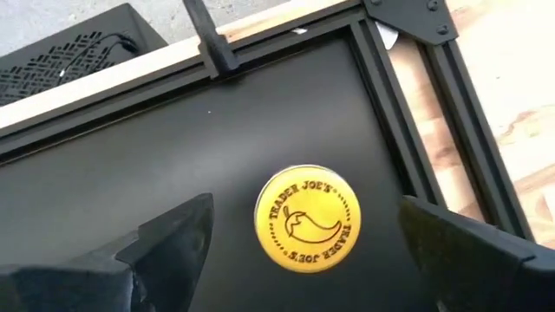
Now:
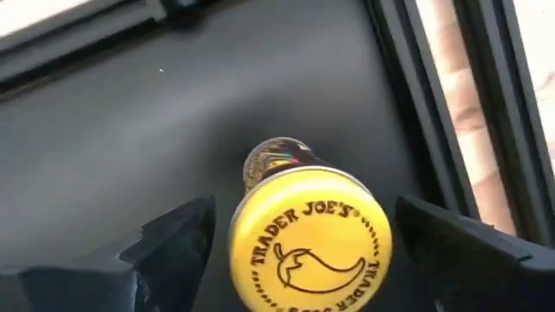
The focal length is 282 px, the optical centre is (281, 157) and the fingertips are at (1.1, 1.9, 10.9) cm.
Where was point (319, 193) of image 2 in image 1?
[312, 176]
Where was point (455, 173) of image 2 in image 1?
[433, 197]
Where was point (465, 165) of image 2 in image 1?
[442, 194]
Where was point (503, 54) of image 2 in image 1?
[464, 107]
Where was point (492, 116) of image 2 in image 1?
[464, 153]
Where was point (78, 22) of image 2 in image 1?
[158, 79]
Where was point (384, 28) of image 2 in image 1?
[372, 86]
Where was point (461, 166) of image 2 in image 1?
[438, 193]
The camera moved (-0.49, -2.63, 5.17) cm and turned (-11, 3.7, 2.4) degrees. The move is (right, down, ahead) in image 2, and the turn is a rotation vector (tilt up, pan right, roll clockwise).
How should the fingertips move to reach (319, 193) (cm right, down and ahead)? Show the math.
Match in image 1: (312, 176)
Lens distortion: small
With the camera's turn undone = (312, 176) rotated by (11, -3.7, -2.4) degrees = (293, 121)
Shift in y = 121 - 193 = -72 px
Pixels from centre = 121 - 157 = -36 px
Depth = (focal length * move down - pixels from centre * move ahead) / shift = (282 * (-2.63) - (-36) * 5.17) / (-72) = (-741.66 - (-186.12)) / (-72) = -555.54 / (-72) = 7.7 cm
Right of the camera = (x - centre x) * depth / focal length = (319 - 281) * 7.7 / 282 = 1.0 cm
Down from the camera = (y - centre y) * depth / focal length = (193 - 157) * 7.7 / 282 = 1.0 cm
From the fingertips = (right, down, depth) - fingertips = (1.0, 1.0, 7.7) - (1.1, 1.9, 10.9) = (-0.1, -0.9, -3.2) cm
Between the fingers? no
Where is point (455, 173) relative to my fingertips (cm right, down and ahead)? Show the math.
Match in image 1: (433, 197)
Lens distortion: small
With the camera's turn undone = (433, 197) rotated by (11, -3.7, -2.4) degrees = (410, 136)
Shift in x = 410 - 455 = -45 px
Pixels from centre = 410 - 281 = 129 px
Depth = (focal length * move right - pixels from centre * move ahead) / shift = (282 * (-0.49) - 129 * 5.17) / (-45) = (-138.18 - 666.93) / (-45) = -805.11 / (-45) = 17.9 cm
Right of the camera ~ 11.2 cm
Down from the camera ~ 1.0 cm
From the fingertips = (right, down, depth) - fingertips = (11.2, 1.0, 17.9) - (1.1, 1.9, 10.9) = (10.1, -0.9, 7.0) cm
Between the fingers? no
